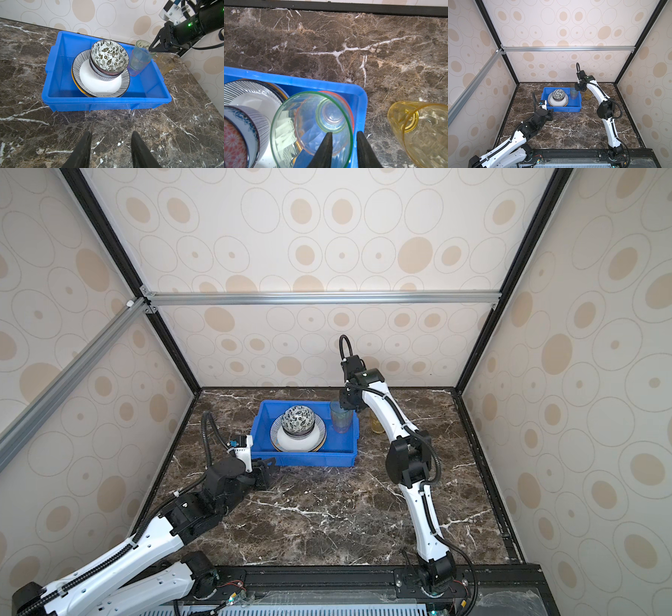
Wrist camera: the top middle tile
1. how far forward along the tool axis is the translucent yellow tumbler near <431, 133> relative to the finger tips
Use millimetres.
72 millimetres
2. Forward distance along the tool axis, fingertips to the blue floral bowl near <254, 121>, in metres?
0.047 metres
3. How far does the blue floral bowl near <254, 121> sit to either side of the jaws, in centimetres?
Left: 14.1 centimetres
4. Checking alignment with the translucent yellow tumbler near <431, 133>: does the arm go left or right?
Right
